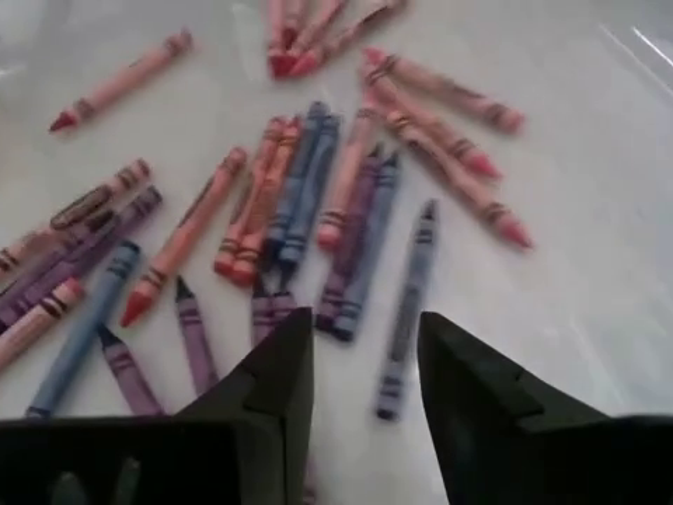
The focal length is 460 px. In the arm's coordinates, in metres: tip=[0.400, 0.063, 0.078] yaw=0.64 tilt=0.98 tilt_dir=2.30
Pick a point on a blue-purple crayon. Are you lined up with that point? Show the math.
Blue-purple crayon: pixel (390, 400)
Where the gripper would land, going straight down: (374, 409)
Gap right in the picture ≈ 0.005 m
Gap up in the picture ≈ 0.002 m
Picture right, in the arm's axes = (cos(yaw), sin(yaw)) = (cos(0.64), sin(0.64)) = (0.802, 0.597)
Picture up, in the arm's axes = (-sin(yaw), cos(yaw)) = (-0.597, 0.802)
Move = gap right * picture right + gap up * picture up = 0.005 * (0.802, 0.597) + 0.002 * (-0.597, 0.802) = (0.003, 0.005) m
Goal = tip + move = (0.400, 0.063) + (0.003, 0.005) = (0.403, 0.068) m
Distance to move = sqrt(0.003^2 + 0.005^2) = 0.006 m
Lined up (within 0.02 m)? 0.006 < 0.02, so yes
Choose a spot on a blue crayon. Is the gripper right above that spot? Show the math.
Blue crayon: pixel (390, 174)
Where the gripper would land, going straight down: (374, 409)
Gap right in the picture ≈ 0.013 m
Gap up in the picture ≈ 0.093 m
Picture right, in the arm's axes = (cos(yaw), sin(yaw)) = (cos(0.64), sin(0.64)) = (0.802, 0.597)
Picture up, in the arm's axes = (-sin(yaw), cos(yaw)) = (-0.597, 0.802)
Move = gap right * picture right + gap up * picture up = 0.013 * (0.802, 0.597) + 0.093 * (-0.597, 0.802) = (-0.045, 0.082) m
Goal = tip + move = (0.400, 0.063) + (-0.045, 0.082) = (0.355, 0.145) m
Distance to move = sqrt((-0.045)^2 + 0.082^2) = 0.094 m
Lined up (within 0.02 m)? 0.094 >= 0.02, so no
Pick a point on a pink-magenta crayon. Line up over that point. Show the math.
Pink-magenta crayon: pixel (153, 62)
Where the gripper would land, going straight down: (374, 409)
Gap right in the picture ≈ -0.112 m
Gap up in the picture ≈ 0.189 m
Picture right, in the arm's axes = (cos(yaw), sin(yaw)) = (cos(0.64), sin(0.64)) = (0.802, 0.597)
Picture up, in the arm's axes = (-sin(yaw), cos(yaw)) = (-0.597, 0.802)
Move = gap right * picture right + gap up * picture up = -0.112 * (0.802, 0.597) + 0.189 * (-0.597, 0.802) = (-0.203, 0.085) m
Goal = tip + move = (0.400, 0.063) + (-0.203, 0.085) = (0.197, 0.148) m
Distance to move = sqrt((-0.203)^2 + 0.085^2) = 0.220 m
Lined up to begin with (within 0.02 m)? 0.220 >= 0.02, so no
